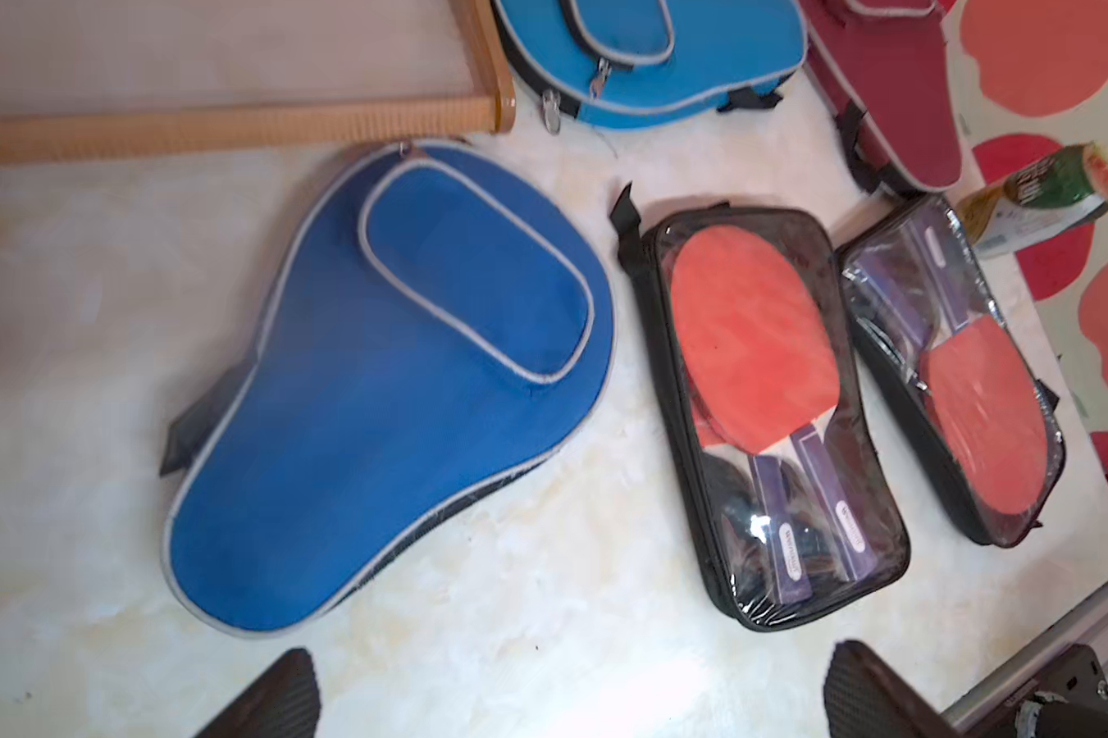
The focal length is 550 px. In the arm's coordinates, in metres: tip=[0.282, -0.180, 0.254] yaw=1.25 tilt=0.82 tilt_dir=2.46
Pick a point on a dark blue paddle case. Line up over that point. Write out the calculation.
Dark blue paddle case: at (382, 387)
Spot straight below the gripper: (413, 572)
Gap right in the image ≈ -0.026 m
Gap up in the image ≈ 0.089 m
Image right, in the arm's axes = (cos(yaw), sin(yaw)) = (cos(1.25), sin(1.25)) = (0.315, 0.949)
Image up, in the arm's axes = (-sin(yaw), cos(yaw)) = (-0.949, 0.315)
Move = gap right · image right + gap up · image up = -0.026 · (0.315, 0.949) + 0.089 · (-0.949, 0.315) = (-0.093, 0.003) m
Goal = tip + move = (0.282, -0.180) + (-0.093, 0.003) = (0.189, -0.177) m
Distance to move = √((-0.093)² + 0.003²) = 0.093 m
Already lined up (within 0.02 m)? 0.093 ≥ 0.02, so no
